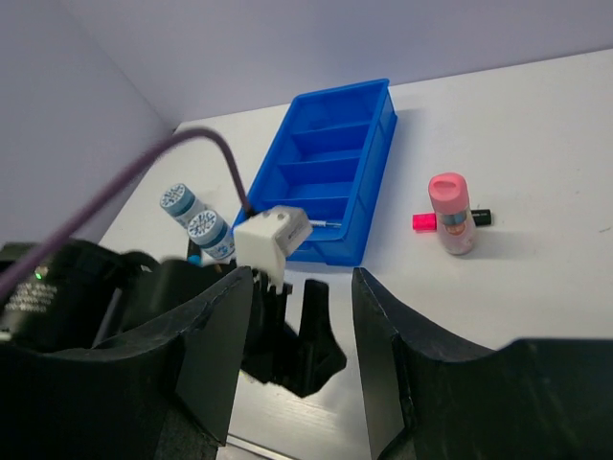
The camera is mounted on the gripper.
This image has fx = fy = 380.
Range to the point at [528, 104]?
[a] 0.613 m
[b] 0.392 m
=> [a] 0.613 m
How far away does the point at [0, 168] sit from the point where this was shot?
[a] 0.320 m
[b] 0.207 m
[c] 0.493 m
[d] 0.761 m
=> [d] 0.761 m
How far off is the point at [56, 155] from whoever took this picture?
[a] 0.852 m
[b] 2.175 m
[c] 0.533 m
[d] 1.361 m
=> [a] 0.852 m
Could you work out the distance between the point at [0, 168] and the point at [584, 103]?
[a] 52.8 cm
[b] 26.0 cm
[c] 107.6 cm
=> [c] 107.6 cm
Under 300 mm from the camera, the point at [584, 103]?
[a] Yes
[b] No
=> [b] No
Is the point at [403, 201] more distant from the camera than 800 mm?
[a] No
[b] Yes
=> [a] No
